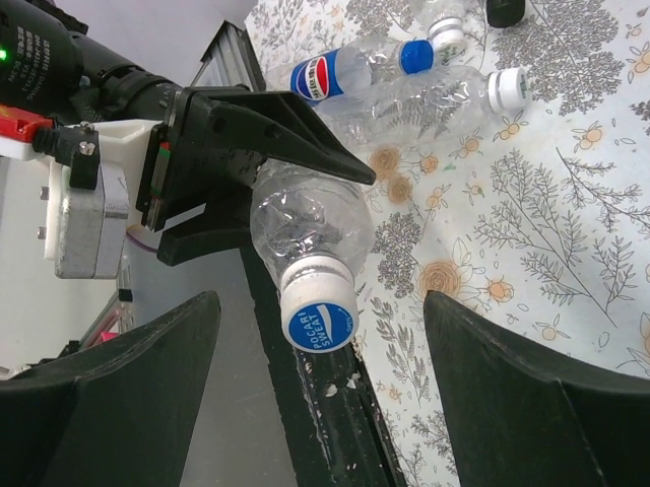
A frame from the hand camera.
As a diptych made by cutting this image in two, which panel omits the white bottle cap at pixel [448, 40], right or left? left
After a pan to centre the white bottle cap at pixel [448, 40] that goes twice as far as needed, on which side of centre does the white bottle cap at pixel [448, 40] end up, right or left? left
